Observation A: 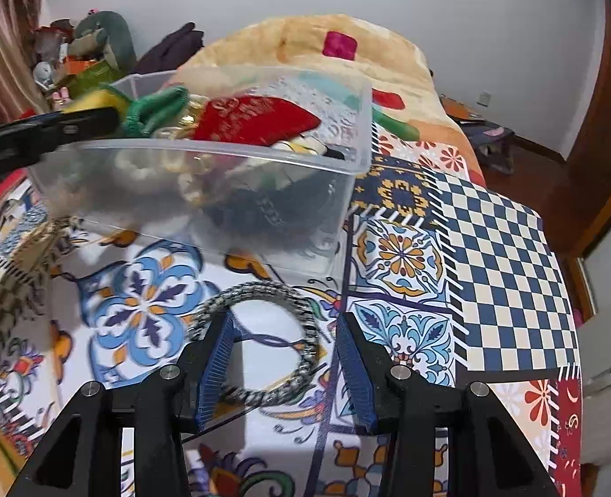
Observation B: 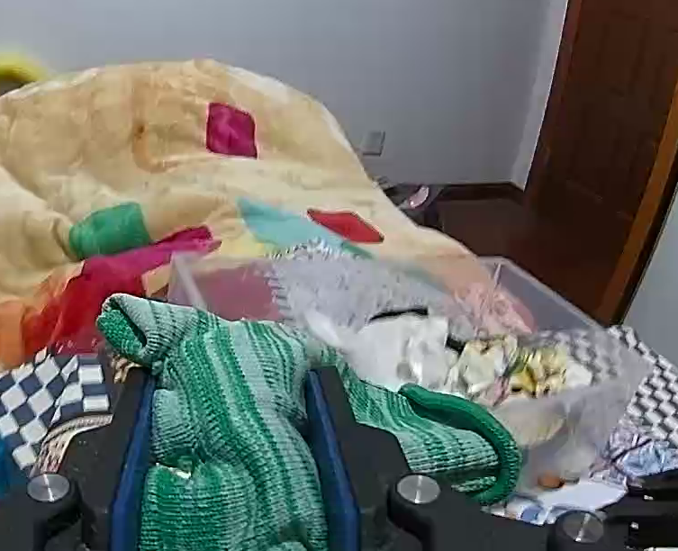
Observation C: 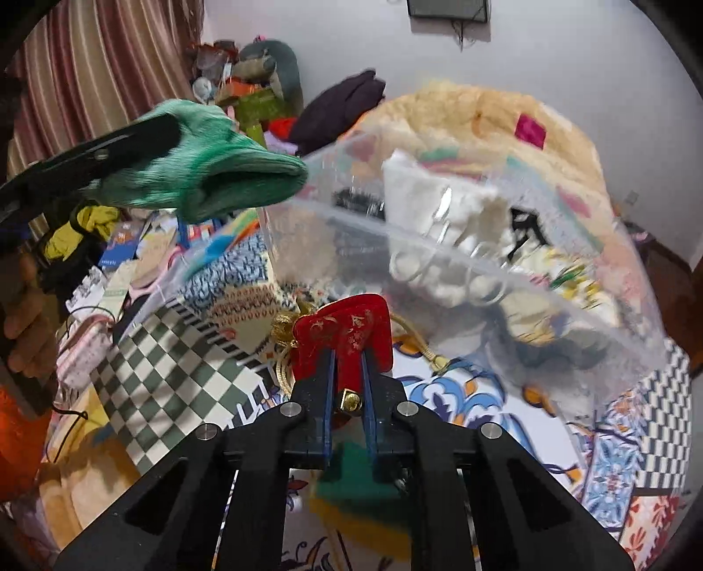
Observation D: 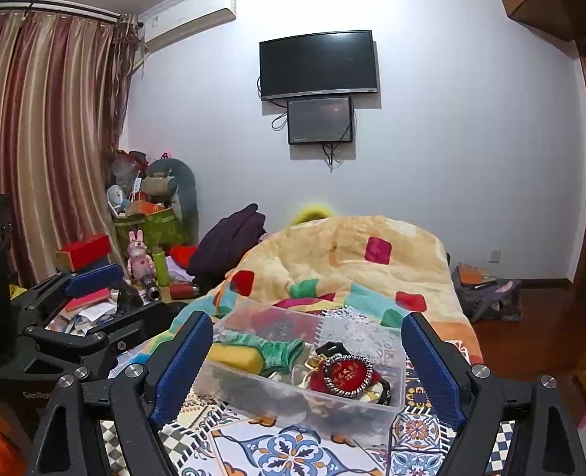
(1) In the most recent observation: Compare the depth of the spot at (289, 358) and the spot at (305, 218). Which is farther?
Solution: spot at (305, 218)
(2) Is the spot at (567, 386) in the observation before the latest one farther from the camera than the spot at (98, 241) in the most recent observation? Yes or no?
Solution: No
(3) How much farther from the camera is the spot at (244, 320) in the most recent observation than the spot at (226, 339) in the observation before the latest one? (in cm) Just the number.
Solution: 24.5
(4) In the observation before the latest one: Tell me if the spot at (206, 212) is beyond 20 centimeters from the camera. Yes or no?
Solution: No
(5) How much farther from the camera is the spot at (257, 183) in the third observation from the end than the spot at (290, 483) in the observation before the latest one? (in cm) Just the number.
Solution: 63.7
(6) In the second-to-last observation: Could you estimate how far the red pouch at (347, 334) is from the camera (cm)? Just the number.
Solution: 11.6
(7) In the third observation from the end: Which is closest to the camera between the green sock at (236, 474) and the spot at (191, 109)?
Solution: green sock at (236, 474)
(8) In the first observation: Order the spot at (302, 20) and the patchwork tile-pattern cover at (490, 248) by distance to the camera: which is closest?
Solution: patchwork tile-pattern cover at (490, 248)
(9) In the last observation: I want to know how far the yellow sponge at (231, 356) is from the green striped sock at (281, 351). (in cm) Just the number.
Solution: 6.0
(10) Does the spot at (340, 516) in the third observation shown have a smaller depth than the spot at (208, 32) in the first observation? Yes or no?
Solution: Yes
